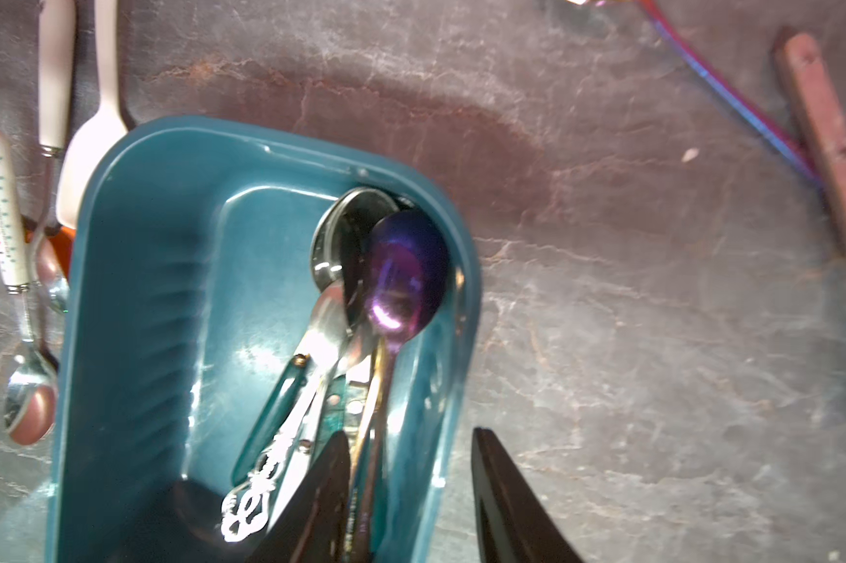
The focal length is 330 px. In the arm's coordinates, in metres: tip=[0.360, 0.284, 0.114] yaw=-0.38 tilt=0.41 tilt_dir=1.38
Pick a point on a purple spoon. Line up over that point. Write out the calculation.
Purple spoon: at (406, 272)
Spot straight below the gripper: (425, 349)
Gap right in the picture ~ -0.007 m
Gap up in the picture ~ 0.045 m
Picture right, in the arm's axes = (cos(yaw), sin(yaw)) = (cos(-0.38), sin(-0.38)) = (0.929, -0.371)
Picture up, in the arm's axes = (-sin(yaw), cos(yaw)) = (0.371, 0.929)
Move = gap right * picture right + gap up * picture up = -0.007 * (0.929, -0.371) + 0.045 * (0.371, 0.929) = (0.010, 0.044) m
Target = tip + move = (0.360, 0.284) + (0.010, 0.044) = (0.370, 0.328) m
Length of the move = sqrt(0.010**2 + 0.044**2) = 0.045 m
Lined up before moving (within 0.02 m)? 0.045 >= 0.02, so no
